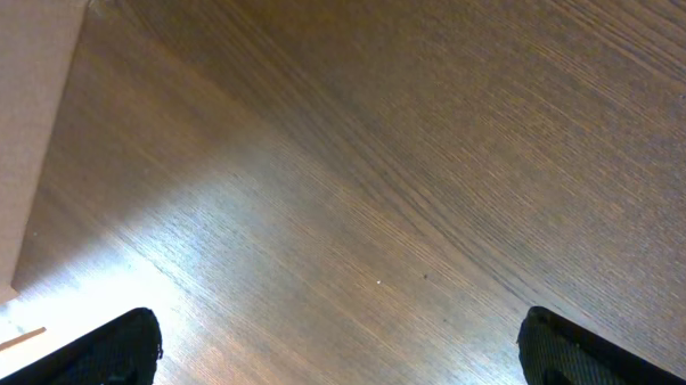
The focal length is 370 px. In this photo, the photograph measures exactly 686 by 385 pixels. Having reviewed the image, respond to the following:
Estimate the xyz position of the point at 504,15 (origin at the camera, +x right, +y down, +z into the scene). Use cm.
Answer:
(10.1, -11.1, 23.1)

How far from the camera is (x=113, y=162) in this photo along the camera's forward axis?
0.36m

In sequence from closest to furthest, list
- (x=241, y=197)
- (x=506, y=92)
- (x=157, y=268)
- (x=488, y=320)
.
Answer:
(x=506, y=92)
(x=488, y=320)
(x=241, y=197)
(x=157, y=268)

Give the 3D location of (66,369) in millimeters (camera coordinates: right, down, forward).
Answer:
(-49, 31, 64)

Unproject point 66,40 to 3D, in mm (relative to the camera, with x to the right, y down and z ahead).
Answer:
(-248, -136, 330)

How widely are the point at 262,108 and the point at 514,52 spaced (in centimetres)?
18.5

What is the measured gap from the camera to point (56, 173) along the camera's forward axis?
1.273 feet

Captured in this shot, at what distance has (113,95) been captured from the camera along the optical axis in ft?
1.11

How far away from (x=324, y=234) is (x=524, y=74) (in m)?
0.19

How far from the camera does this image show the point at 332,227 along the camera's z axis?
1.001 feet

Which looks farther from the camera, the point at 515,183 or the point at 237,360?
the point at 237,360

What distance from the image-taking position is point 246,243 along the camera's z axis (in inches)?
13.21

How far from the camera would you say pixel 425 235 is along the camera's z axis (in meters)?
0.28

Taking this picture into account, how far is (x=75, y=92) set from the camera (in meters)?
0.35

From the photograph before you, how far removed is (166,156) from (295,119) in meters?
0.13

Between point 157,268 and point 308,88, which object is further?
point 157,268

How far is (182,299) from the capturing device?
380mm

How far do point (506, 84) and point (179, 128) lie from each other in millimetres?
264

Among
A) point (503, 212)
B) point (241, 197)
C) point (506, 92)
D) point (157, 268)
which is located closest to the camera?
point (506, 92)

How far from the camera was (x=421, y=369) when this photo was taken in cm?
31.6

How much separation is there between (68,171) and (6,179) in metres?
0.06

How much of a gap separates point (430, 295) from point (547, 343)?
0.22 m

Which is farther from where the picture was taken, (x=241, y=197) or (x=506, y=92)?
(x=241, y=197)
